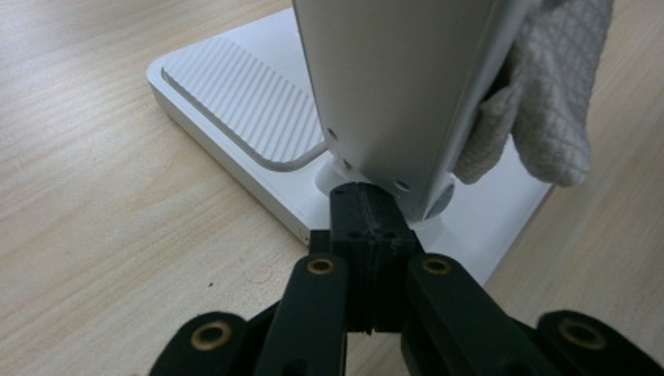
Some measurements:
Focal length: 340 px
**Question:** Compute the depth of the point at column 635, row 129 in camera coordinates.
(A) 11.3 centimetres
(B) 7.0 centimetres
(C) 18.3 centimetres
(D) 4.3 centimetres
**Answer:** C

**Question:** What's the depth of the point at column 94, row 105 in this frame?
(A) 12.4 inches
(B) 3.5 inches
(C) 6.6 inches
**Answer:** C

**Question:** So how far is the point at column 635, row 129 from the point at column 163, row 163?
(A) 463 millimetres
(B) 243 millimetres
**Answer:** B

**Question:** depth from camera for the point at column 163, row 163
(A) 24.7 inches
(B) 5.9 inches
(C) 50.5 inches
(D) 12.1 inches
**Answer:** B

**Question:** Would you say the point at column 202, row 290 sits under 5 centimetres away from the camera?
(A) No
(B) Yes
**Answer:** A

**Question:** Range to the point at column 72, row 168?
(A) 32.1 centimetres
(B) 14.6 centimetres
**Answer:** B

